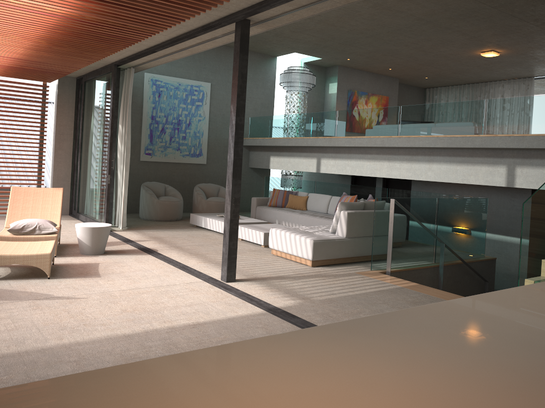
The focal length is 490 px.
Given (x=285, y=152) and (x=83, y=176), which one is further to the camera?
(x=285, y=152)

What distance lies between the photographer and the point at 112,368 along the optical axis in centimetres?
109

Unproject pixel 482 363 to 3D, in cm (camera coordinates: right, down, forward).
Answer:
(51, 39, 124)

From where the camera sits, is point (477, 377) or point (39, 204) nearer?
point (477, 377)

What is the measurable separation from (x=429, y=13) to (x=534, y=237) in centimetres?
560

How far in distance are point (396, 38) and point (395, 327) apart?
1035cm

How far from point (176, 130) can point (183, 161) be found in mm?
780

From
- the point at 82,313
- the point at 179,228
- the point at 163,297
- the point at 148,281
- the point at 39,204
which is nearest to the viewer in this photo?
the point at 82,313

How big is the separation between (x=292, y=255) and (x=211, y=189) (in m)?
4.93

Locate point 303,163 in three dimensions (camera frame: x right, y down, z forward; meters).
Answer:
(0.71, -0.94, 11.31)

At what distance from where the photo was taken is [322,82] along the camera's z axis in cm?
1438

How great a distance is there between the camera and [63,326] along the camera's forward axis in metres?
3.97

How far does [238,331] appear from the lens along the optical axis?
160 inches

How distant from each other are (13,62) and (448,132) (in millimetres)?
7248

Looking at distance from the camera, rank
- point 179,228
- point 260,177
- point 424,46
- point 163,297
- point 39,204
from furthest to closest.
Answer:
1. point 260,177
2. point 424,46
3. point 179,228
4. point 39,204
5. point 163,297

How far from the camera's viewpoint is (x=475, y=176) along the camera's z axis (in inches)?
308

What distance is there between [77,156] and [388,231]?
6.99 meters

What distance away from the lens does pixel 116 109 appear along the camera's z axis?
352 inches

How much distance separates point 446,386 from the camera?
3.61 feet

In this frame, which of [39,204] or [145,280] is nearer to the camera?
[145,280]

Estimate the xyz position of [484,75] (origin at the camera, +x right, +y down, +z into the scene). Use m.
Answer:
(6.24, -3.80, 14.23)

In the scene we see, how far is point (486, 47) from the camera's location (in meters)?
11.1

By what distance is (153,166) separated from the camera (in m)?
11.6
